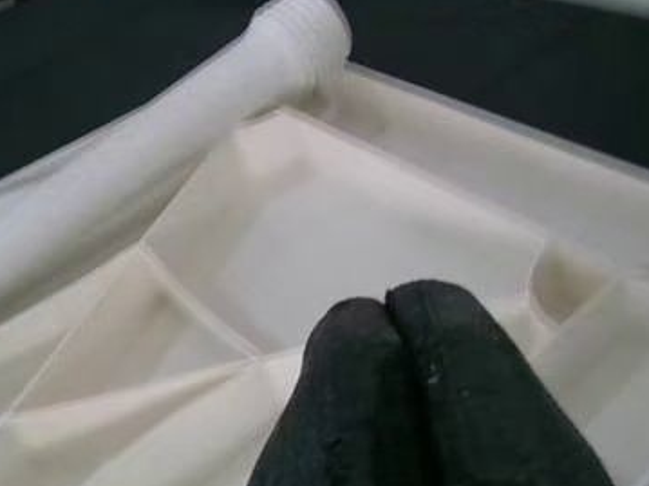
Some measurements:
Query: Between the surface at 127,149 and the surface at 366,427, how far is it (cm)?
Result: 32 cm
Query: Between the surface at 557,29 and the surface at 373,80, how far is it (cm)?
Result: 19 cm
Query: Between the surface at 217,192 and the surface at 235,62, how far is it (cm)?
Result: 8 cm
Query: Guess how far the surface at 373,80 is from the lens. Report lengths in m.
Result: Close to 0.41 m.
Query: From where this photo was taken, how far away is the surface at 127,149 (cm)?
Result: Around 36 cm.
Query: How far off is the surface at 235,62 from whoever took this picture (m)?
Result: Approximately 0.39 m.
